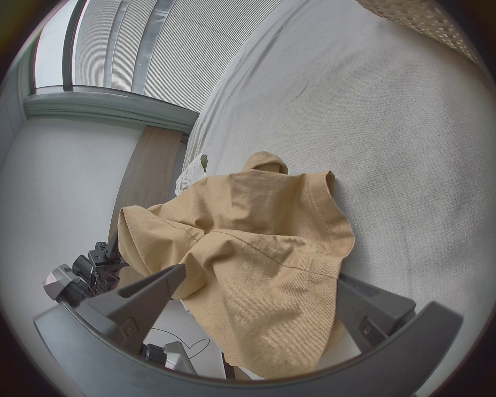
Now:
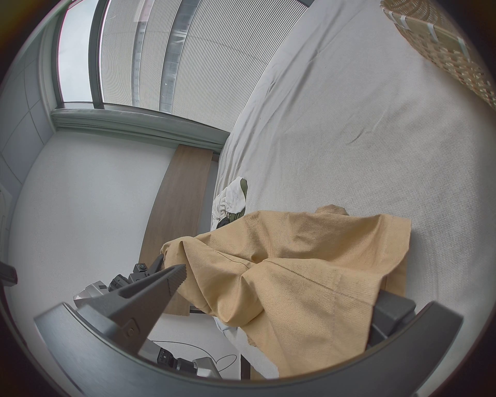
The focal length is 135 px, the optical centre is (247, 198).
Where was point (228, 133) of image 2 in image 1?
[198, 114]
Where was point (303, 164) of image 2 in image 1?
[252, 129]
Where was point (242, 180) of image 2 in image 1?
[203, 156]
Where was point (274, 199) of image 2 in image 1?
[227, 168]
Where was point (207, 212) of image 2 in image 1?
[173, 194]
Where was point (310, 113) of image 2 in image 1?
[264, 80]
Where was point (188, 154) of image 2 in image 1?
[155, 135]
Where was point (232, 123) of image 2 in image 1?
[202, 103]
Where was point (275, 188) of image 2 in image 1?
[228, 157]
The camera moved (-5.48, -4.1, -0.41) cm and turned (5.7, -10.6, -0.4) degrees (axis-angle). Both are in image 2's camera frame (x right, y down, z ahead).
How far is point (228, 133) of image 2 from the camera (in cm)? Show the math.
Match in image 1: (198, 114)
Lens distortion: too large to triangulate
Depth ≈ 125.0 cm
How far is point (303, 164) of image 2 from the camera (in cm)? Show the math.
Match in image 1: (252, 129)
Lens distortion: too large to triangulate
Depth ≈ 24.9 cm
